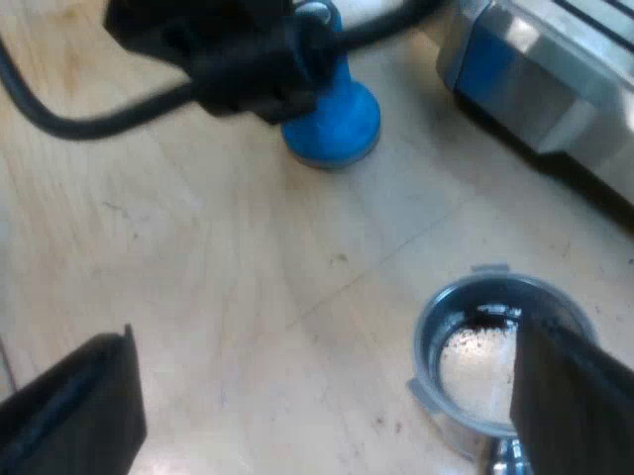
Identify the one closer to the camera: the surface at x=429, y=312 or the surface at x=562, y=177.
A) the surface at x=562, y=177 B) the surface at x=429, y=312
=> B
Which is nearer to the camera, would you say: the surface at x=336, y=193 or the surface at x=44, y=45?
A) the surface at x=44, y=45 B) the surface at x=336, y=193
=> B
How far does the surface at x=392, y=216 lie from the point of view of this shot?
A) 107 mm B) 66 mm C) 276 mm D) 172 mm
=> C
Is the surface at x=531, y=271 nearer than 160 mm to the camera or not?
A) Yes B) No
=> B
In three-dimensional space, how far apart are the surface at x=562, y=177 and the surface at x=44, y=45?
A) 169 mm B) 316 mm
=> B
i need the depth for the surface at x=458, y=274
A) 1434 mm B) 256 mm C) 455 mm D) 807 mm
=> B
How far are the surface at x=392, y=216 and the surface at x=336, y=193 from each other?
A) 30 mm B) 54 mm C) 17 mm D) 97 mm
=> A
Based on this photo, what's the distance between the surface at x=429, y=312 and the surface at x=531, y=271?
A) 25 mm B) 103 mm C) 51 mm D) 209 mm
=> C
